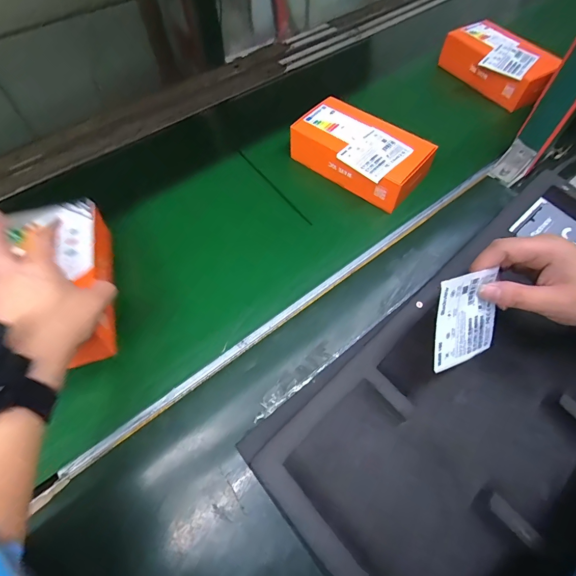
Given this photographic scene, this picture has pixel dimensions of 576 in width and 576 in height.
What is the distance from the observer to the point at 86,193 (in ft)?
3.32

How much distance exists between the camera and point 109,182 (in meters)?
1.05

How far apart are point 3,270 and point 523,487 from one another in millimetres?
481

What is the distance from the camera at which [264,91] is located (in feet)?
2.37

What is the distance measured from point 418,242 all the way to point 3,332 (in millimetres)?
439

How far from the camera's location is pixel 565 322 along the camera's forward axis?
285 millimetres

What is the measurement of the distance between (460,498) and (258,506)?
17.9cm

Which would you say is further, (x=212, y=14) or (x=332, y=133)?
(x=212, y=14)

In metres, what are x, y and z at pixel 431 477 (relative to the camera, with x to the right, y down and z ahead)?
(0.123, 0.163, 0.303)

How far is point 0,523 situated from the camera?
20.3cm

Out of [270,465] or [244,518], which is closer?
[270,465]

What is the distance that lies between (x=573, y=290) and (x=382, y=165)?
0.896 ft

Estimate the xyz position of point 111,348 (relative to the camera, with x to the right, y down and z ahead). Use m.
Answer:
(-0.179, 0.061, 0.358)

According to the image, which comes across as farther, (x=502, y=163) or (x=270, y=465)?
(x=502, y=163)

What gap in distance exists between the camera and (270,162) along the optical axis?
576 mm

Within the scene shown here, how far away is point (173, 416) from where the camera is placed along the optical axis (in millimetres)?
362

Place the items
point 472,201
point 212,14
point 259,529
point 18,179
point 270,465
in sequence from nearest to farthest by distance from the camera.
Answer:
point 270,465, point 259,529, point 472,201, point 18,179, point 212,14

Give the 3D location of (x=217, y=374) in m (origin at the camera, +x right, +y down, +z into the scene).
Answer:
(-0.077, 0.095, 0.388)

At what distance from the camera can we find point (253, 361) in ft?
1.29

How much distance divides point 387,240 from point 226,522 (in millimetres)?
369

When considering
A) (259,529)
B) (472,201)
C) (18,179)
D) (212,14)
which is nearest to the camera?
(259,529)

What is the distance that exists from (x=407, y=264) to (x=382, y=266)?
0.03 meters

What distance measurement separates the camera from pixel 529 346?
359 mm
